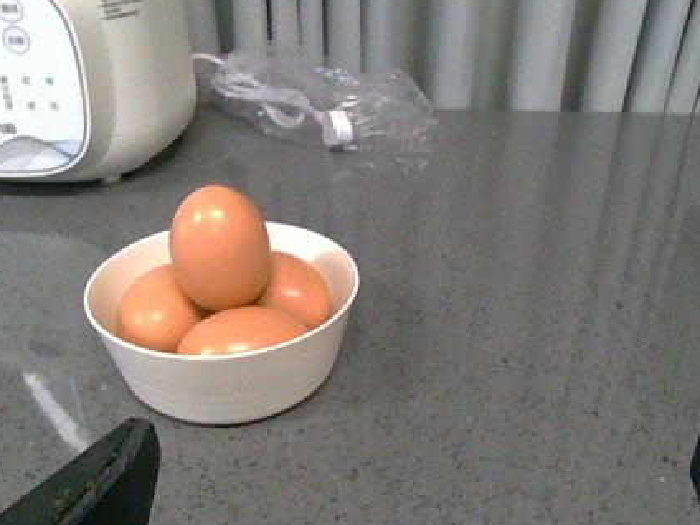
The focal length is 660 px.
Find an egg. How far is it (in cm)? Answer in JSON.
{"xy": [218, 233], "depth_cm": 26.7}
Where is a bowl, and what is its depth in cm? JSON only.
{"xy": [245, 387], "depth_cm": 25.7}
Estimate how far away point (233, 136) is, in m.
0.634
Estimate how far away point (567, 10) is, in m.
0.683
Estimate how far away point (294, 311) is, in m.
0.299
